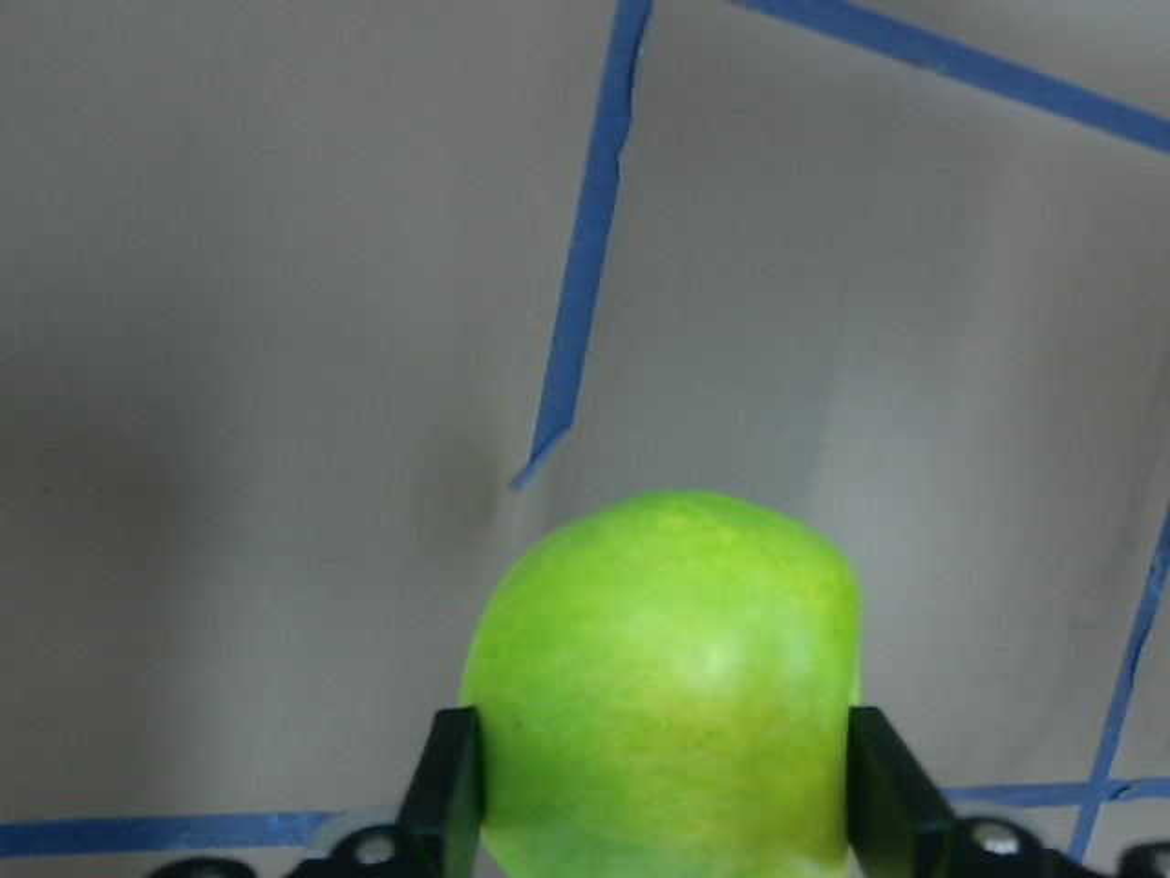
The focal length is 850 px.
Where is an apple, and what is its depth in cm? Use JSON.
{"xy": [660, 675], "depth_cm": 13.9}
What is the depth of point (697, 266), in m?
0.232
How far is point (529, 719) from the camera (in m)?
0.144
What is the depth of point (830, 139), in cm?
23.8
